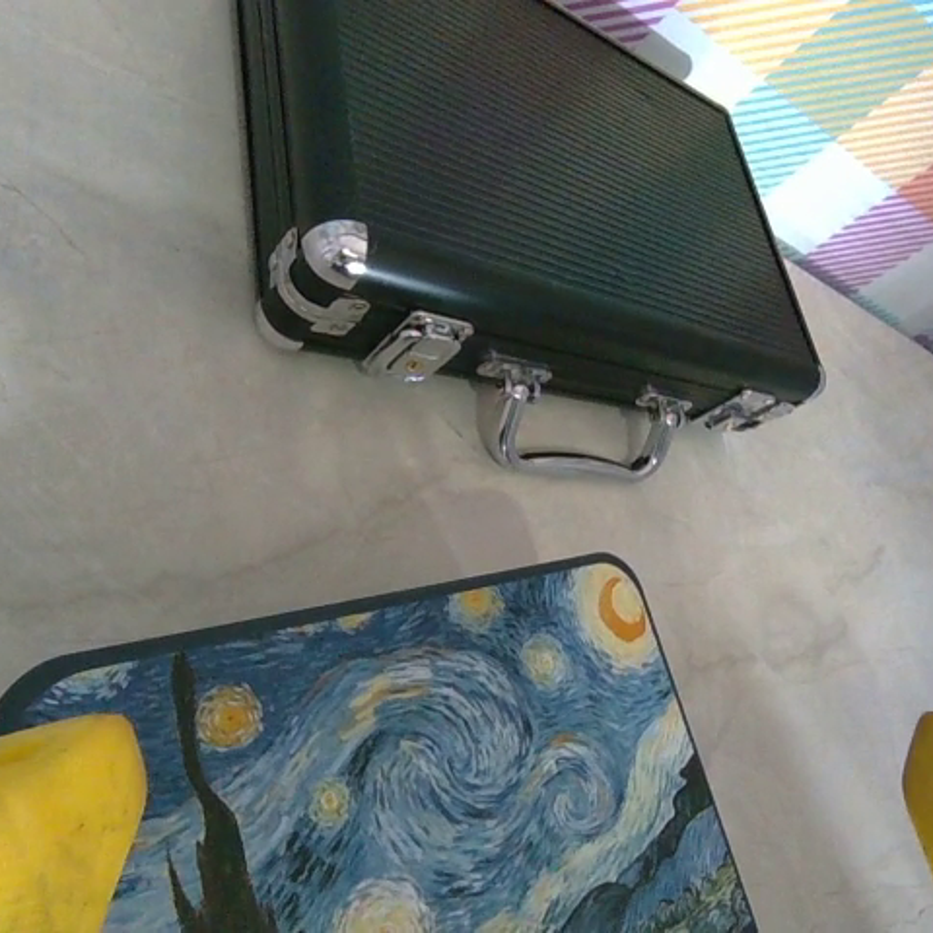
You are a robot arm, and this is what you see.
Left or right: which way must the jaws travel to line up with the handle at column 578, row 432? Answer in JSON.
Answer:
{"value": "right"}
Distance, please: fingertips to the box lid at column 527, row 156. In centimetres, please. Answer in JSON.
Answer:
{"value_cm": 27.5}
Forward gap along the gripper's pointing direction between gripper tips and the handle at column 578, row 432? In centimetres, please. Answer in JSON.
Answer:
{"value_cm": 27.0}
